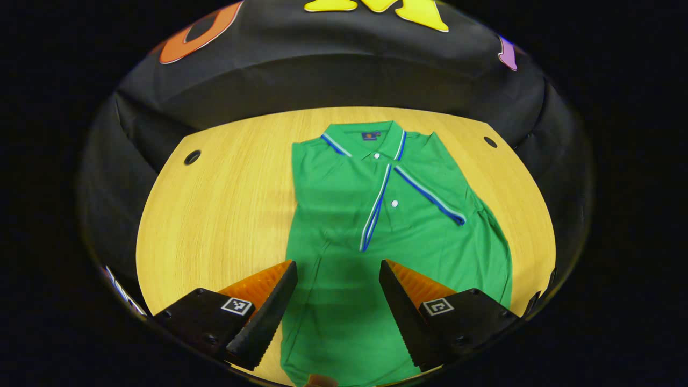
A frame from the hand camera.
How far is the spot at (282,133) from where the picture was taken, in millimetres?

331 millimetres

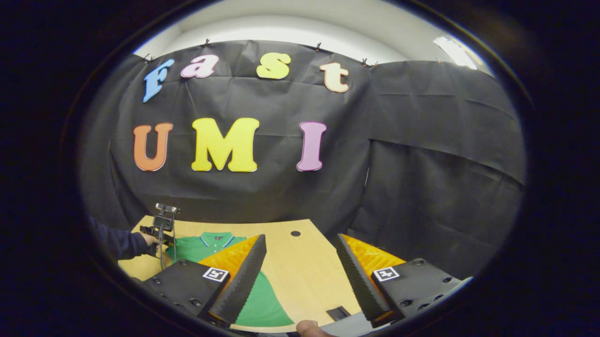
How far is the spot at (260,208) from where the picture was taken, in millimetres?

829 millimetres

